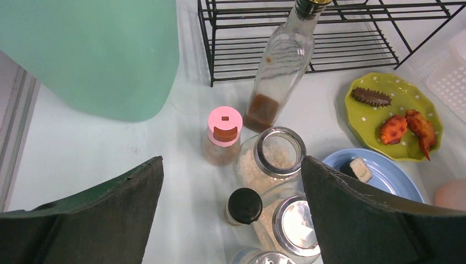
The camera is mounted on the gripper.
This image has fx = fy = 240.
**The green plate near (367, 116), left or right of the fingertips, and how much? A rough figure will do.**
right: 26 cm

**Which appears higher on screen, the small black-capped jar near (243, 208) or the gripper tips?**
the gripper tips

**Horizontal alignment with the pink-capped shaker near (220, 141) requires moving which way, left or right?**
left

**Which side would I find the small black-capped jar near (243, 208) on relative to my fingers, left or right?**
right

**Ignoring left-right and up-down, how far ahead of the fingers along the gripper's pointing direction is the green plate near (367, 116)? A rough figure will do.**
24 cm

